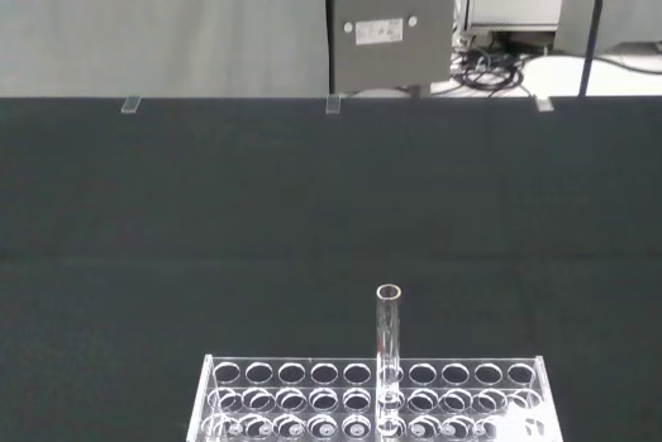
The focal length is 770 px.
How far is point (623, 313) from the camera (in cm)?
71.6
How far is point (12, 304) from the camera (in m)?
0.723
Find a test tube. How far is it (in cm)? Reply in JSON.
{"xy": [389, 336], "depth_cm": 52.3}
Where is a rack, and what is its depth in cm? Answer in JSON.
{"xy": [375, 437], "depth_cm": 54.8}
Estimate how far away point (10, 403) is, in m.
0.635
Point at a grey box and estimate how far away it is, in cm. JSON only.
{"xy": [391, 38], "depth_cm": 204.5}
